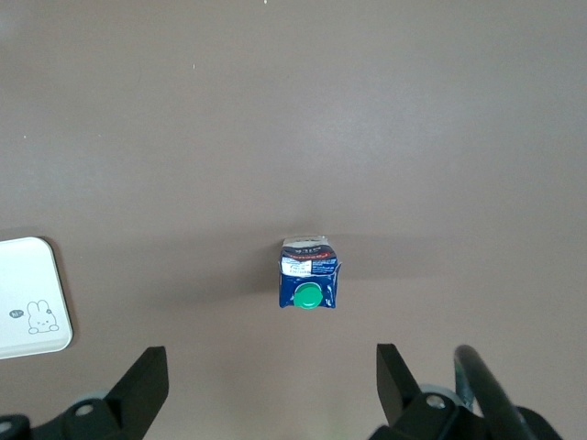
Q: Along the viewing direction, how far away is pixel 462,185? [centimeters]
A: 60.3 centimeters.
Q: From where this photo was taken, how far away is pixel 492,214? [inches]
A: 23.9 inches.
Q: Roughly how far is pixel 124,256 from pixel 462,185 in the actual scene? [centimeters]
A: 61.3 centimeters.
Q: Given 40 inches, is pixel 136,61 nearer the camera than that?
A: Yes.
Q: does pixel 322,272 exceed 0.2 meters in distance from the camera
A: Yes.
